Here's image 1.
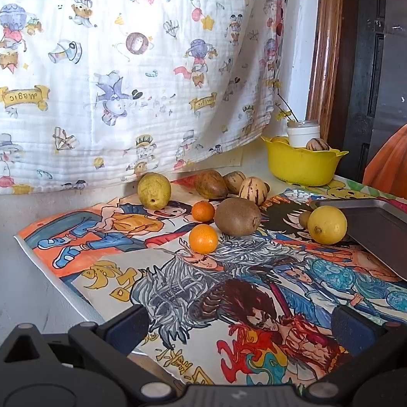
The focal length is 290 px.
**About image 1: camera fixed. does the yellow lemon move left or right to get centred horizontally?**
left

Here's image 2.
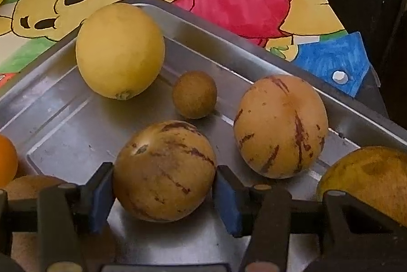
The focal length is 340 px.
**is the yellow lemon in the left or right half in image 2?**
left

